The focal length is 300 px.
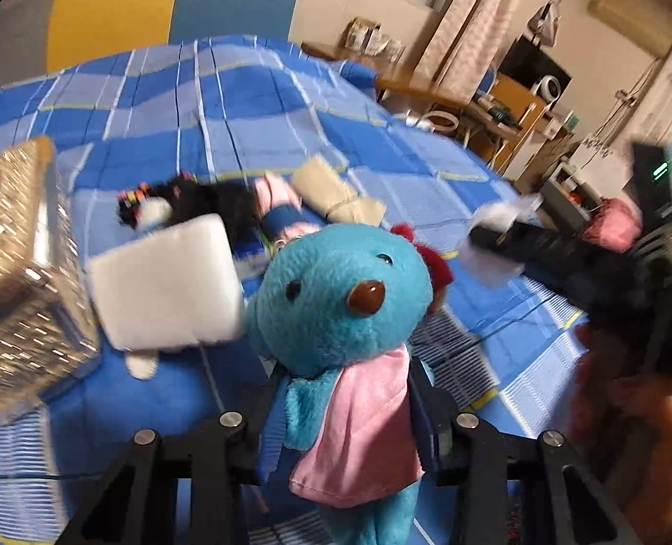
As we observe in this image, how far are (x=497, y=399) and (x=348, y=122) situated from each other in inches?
17.70

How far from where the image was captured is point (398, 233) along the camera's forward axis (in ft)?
0.917

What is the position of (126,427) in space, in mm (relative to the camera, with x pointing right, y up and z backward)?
(-129, -92, -129)

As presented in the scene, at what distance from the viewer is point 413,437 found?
0.291ft

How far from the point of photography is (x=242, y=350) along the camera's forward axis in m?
0.190

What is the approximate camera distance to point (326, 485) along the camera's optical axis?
8.7cm

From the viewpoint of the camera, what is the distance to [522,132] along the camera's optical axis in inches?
60.04

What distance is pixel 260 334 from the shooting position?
0.377ft

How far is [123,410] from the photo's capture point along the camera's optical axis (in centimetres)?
13.5

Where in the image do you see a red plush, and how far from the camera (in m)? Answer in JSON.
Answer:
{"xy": [435, 264], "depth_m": 0.253}

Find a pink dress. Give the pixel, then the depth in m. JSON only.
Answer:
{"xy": [368, 432], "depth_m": 0.090}

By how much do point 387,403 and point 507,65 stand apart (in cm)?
243.2

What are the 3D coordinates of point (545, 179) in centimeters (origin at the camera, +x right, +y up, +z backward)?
(180.2, 83.7, -201.5)

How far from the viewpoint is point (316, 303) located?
90 millimetres

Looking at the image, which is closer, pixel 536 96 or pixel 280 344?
pixel 280 344

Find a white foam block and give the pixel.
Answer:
(167, 286)

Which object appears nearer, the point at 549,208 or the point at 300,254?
the point at 300,254

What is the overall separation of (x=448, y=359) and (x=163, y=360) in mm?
218

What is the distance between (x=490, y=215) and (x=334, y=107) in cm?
37.2

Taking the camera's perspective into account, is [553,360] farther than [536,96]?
No

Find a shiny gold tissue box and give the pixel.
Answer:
(7, 276)
